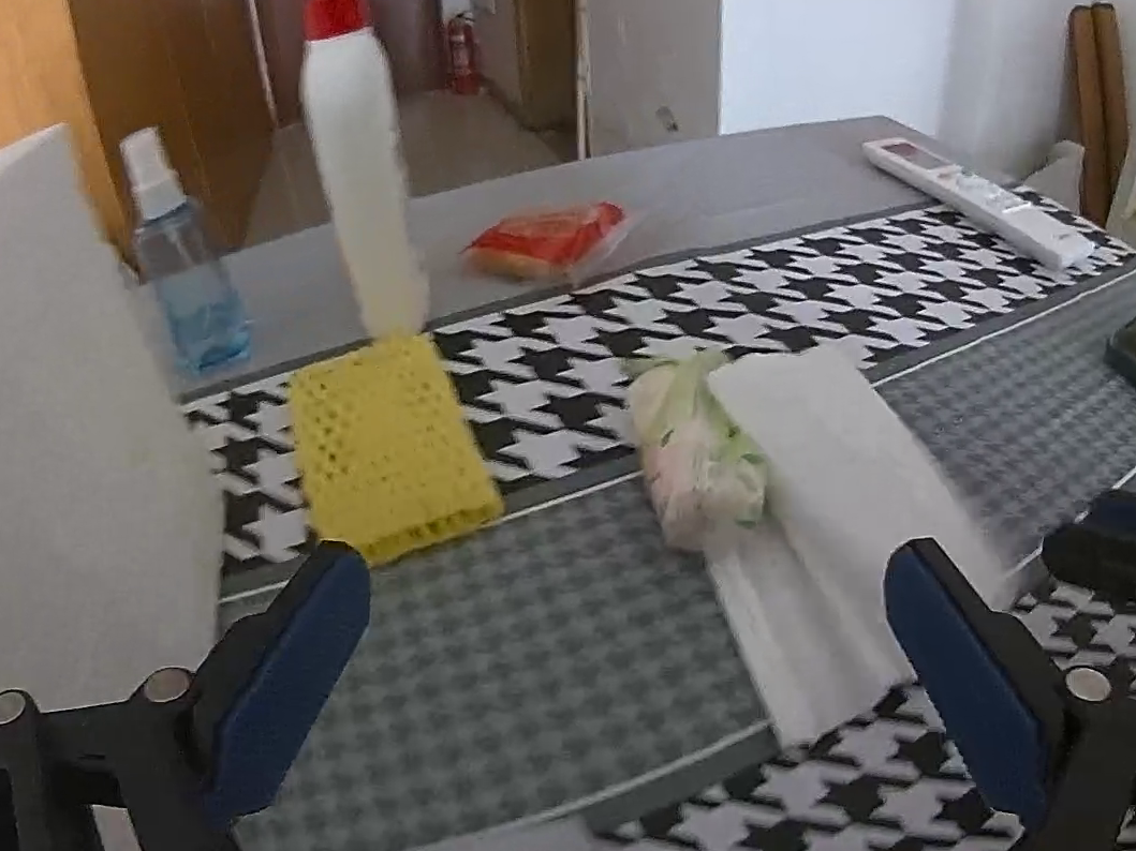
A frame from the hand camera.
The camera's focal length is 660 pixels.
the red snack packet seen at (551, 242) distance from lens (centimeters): 34.1
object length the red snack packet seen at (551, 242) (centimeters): 8.1
